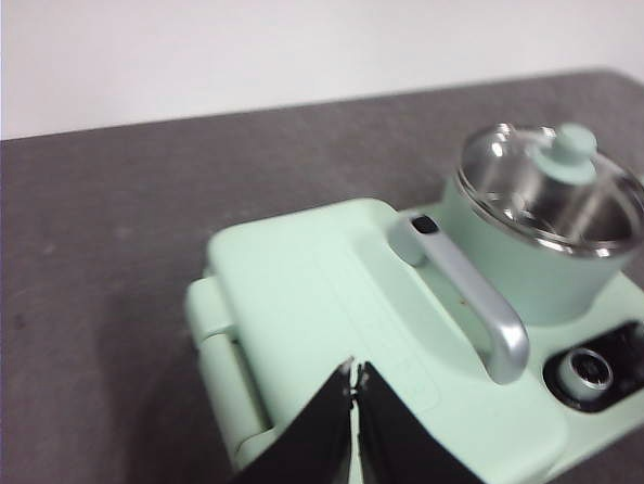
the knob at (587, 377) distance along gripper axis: 7.5 in
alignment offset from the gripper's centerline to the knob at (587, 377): 6.3 in right / 4.9 in down
